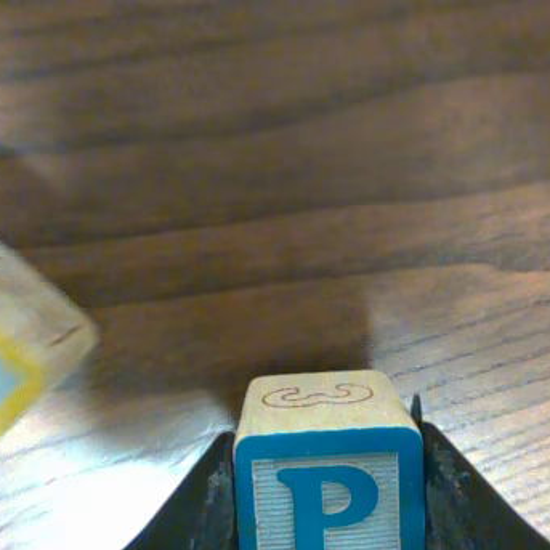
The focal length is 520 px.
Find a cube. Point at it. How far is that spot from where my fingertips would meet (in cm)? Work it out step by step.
Where the fingertips would meet: pixel (316, 477), depth ≈ 9.5 cm
Cube: pixel (327, 449), depth ≈ 8.1 cm
Ahead = object depth - fingertip depth = 8.1 - 9.5 = -1.4 cm
Right of the fingertips ≈ 0.2 cm
Down from the fingertips ≈ -0.9 cm
Straight-line distance = √(ahead² + right² + down²) = √((-1.4)² + 0.2² + (-0.9)²) = 1.7 cm
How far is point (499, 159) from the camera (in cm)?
11.6
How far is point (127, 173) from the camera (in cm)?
10.4
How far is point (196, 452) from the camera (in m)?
0.113
